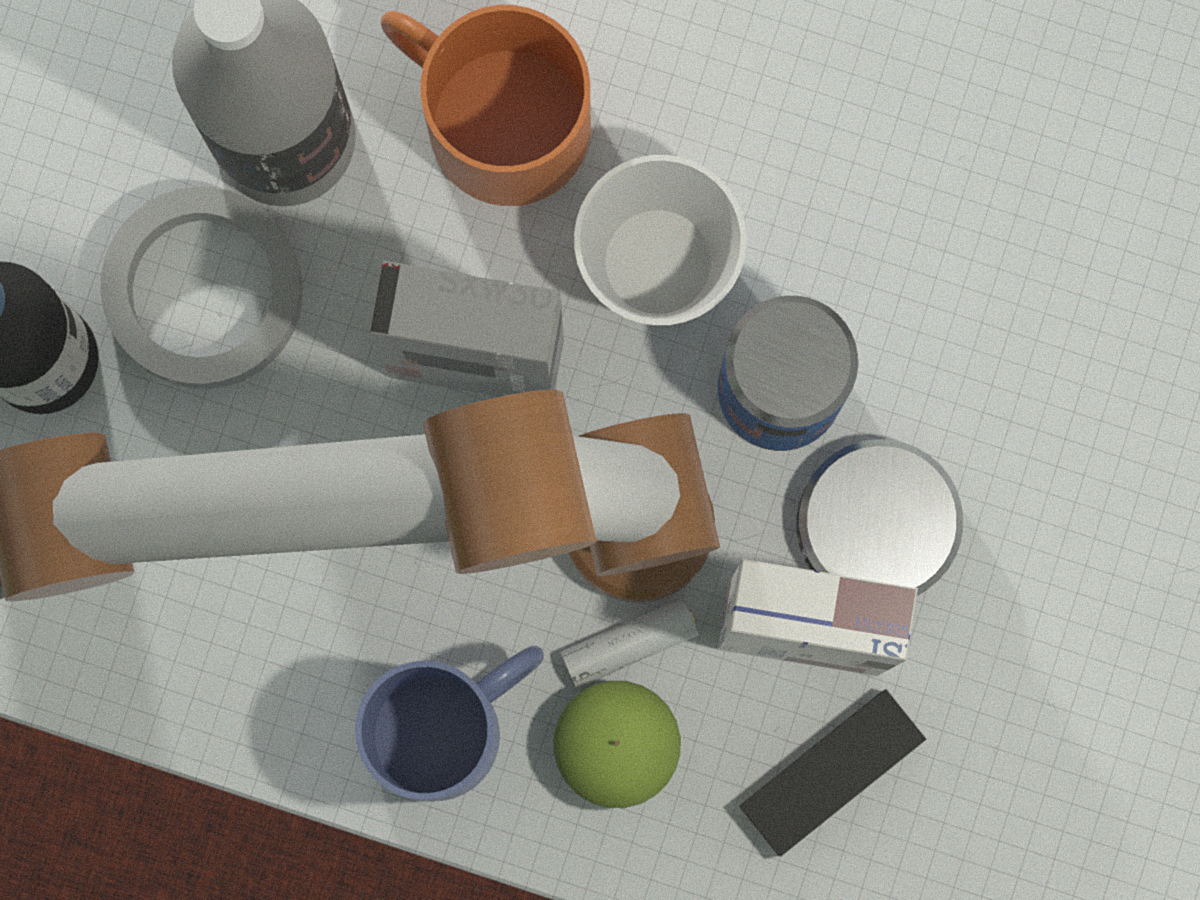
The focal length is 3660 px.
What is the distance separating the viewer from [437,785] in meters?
1.901

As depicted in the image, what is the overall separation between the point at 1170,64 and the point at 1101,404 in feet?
0.611

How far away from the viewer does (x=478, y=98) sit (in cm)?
193.8

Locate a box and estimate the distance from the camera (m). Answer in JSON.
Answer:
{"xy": [467, 331], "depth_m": 1.751}

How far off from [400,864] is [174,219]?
0.891 m

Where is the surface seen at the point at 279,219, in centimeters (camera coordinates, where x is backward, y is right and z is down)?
(-193.6, -17.0, -12.2)

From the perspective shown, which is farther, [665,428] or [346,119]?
[346,119]

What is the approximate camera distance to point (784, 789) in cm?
187.5

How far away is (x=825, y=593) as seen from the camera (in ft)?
5.686

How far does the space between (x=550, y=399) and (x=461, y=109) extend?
460mm

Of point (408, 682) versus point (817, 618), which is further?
point (408, 682)

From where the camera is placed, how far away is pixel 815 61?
194.5 centimetres

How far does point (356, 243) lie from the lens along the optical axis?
1934 mm

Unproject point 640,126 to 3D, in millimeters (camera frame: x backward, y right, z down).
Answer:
(-1941, 21, -172)

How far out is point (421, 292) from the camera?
175.3 centimetres

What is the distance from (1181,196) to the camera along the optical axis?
76.27 inches

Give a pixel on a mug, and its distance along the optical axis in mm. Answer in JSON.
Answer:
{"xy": [501, 100], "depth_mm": 1938}
